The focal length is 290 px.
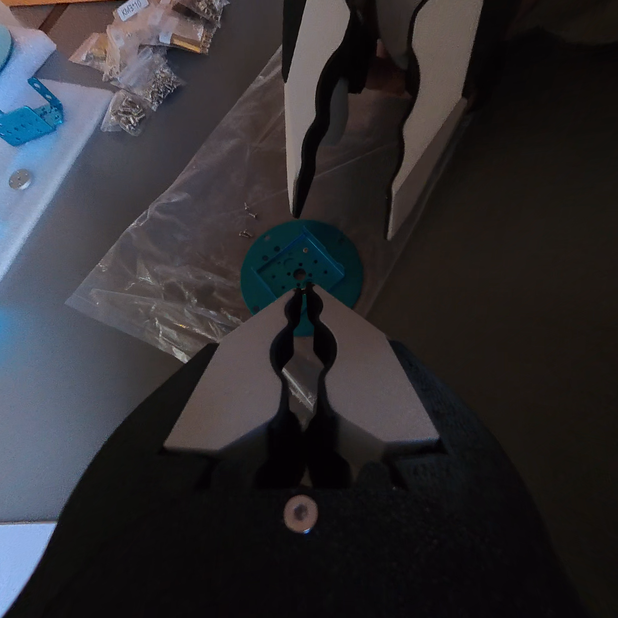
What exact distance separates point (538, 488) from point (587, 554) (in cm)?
3.0

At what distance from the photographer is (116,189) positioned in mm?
238

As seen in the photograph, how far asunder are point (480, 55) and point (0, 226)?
0.352 metres

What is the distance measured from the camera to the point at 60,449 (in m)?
0.182

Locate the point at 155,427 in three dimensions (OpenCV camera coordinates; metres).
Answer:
(-0.037, 0.028, 0.067)

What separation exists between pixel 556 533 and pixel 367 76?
0.272m

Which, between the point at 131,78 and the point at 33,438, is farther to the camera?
the point at 131,78

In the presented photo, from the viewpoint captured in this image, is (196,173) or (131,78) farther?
(131,78)

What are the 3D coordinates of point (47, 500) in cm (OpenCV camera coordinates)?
(-16.3, 11.9, 17.4)

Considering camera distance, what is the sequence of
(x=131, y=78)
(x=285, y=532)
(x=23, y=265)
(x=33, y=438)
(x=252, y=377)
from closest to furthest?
1. (x=285, y=532)
2. (x=252, y=377)
3. (x=33, y=438)
4. (x=23, y=265)
5. (x=131, y=78)

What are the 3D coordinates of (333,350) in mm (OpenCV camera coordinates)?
(8, 14, 95)

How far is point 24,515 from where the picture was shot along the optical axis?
174mm

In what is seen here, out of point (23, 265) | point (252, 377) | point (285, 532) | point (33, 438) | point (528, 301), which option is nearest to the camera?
point (285, 532)

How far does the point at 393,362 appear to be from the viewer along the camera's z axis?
8.8 cm

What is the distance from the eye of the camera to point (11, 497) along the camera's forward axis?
17.8 centimetres

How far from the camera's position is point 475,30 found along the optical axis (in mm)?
115

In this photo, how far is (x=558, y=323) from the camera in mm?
159

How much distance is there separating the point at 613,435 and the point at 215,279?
23.9cm

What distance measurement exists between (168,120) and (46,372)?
0.223m

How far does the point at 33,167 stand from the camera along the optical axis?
0.254 m

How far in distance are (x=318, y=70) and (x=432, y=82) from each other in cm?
5.4

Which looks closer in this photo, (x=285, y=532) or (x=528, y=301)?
(x=285, y=532)

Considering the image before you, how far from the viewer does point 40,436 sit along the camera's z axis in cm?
18.7
